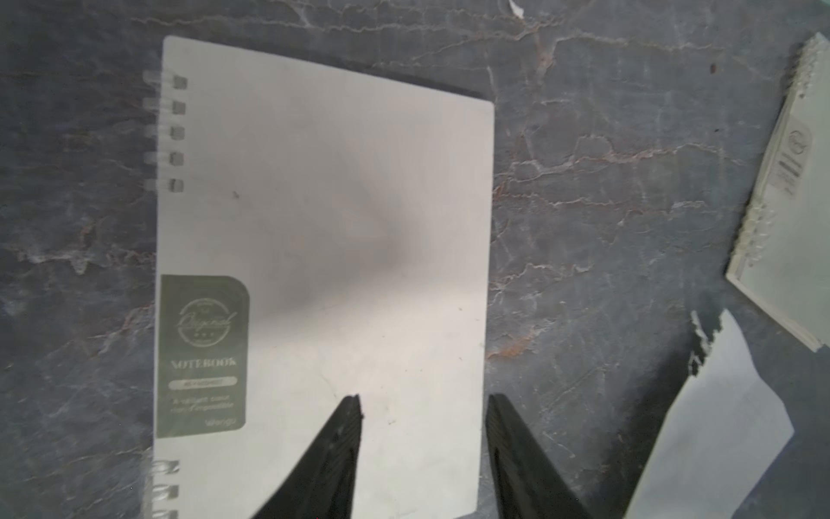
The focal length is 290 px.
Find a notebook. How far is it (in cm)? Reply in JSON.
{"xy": [324, 184], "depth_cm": 13.8}
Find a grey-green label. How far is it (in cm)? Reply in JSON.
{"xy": [203, 310], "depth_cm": 12.8}
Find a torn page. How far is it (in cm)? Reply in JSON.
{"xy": [727, 427], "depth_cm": 23.0}
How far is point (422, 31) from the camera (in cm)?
15.2
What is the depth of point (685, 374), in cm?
21.6
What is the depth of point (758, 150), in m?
0.235
